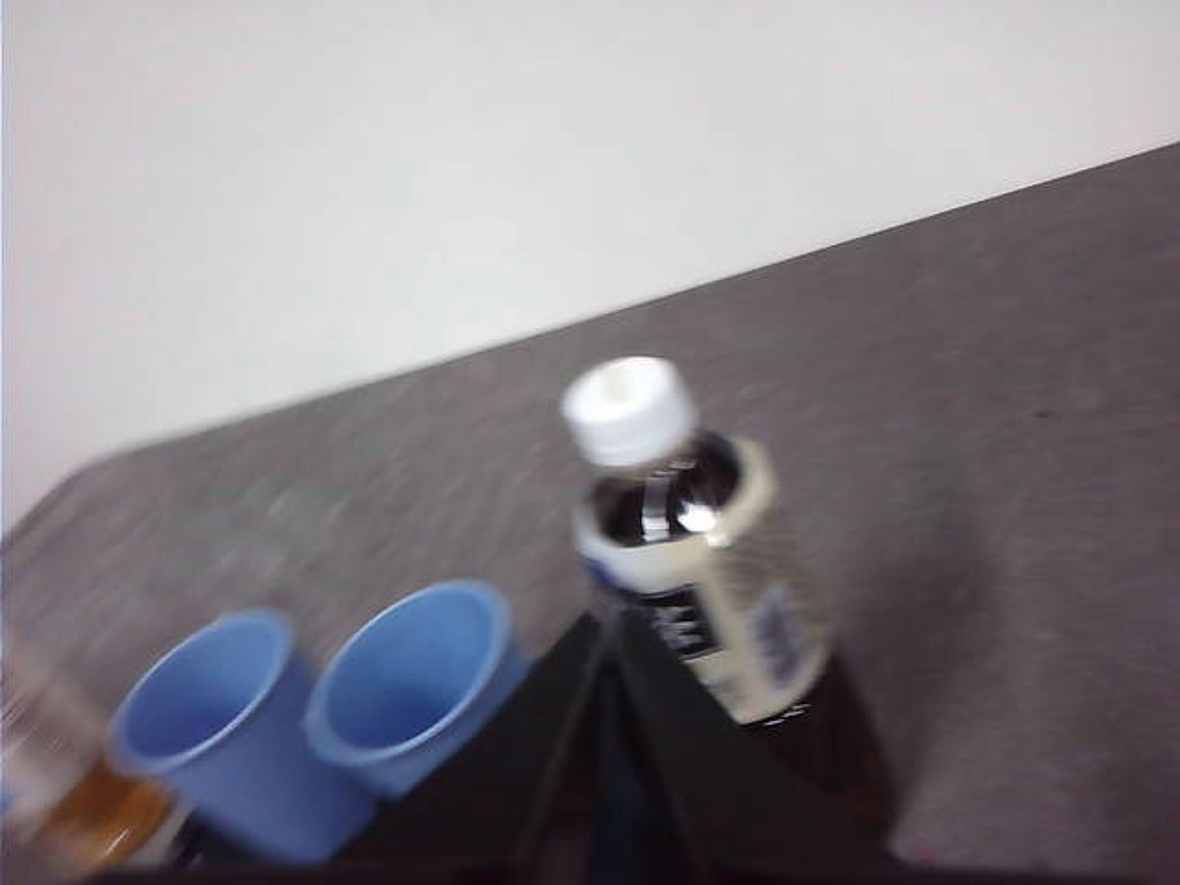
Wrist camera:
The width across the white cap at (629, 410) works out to 3 centimeters.
